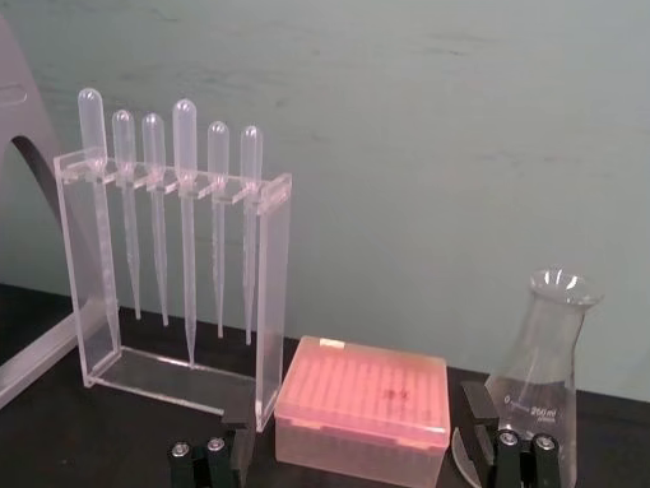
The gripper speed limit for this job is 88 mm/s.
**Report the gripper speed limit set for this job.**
The gripper speed limit is 88 mm/s.

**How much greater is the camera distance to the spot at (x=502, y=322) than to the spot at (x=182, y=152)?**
45.6 centimetres

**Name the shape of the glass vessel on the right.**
Conical with a narrow neck

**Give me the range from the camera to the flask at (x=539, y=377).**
31.2 centimetres

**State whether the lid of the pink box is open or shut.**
Shut

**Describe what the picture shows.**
A clear rack holding six plastic droppers stands on a dark surface beside a pink-lidded box and a glass flask, with black gripper parts at the bottom edge.

